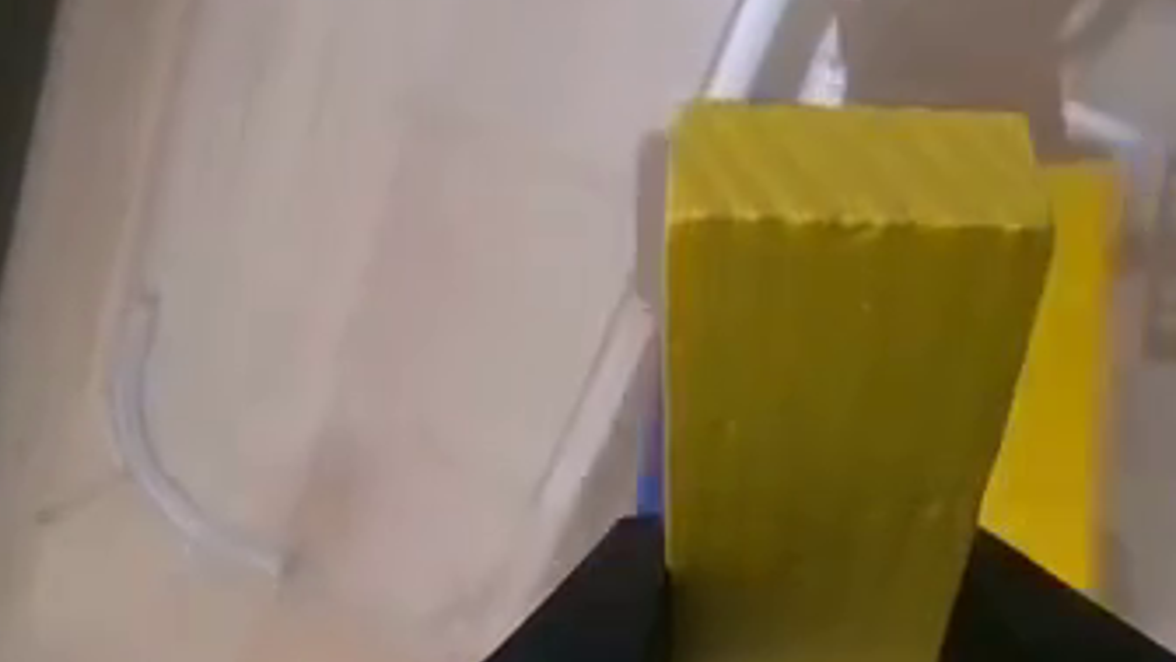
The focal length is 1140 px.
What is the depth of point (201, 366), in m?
0.20
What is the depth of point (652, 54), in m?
0.17
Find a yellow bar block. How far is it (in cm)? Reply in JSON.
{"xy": [841, 345], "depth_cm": 7.2}
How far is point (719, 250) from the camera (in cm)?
6.8
